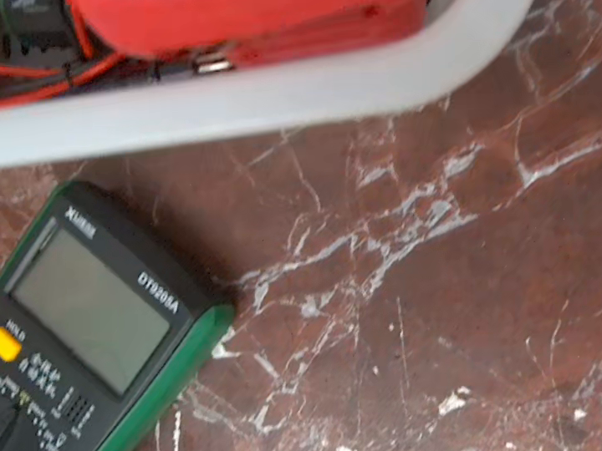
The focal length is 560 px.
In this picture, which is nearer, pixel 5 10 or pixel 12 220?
pixel 5 10

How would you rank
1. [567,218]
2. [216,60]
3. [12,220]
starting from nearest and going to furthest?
1. [216,60]
2. [567,218]
3. [12,220]

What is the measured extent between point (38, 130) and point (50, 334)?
0.120 m

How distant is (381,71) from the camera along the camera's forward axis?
0.127m

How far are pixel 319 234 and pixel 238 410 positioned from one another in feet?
0.270

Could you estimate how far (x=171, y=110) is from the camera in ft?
0.478

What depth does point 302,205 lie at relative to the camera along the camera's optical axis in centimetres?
24.7

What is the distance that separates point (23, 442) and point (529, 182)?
227 mm

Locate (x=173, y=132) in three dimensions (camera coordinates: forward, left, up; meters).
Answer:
(0.146, 0.028, 0.020)

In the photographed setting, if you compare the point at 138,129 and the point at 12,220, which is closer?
the point at 138,129

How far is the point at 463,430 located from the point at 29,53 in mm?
236

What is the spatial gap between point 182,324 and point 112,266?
0.122ft

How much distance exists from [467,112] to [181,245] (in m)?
0.137

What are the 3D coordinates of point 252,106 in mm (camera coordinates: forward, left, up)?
(138, 10, 25)

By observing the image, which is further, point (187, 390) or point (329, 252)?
point (187, 390)

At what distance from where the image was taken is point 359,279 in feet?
0.777

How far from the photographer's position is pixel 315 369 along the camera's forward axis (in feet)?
0.799

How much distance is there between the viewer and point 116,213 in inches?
10.08

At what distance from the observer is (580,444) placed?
20.1 centimetres

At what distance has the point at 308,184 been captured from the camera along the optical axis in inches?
9.72

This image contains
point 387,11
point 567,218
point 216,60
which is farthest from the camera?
point 567,218

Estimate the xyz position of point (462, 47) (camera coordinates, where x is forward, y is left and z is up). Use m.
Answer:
(0.121, -0.036, 0.036)

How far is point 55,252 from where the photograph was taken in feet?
0.848
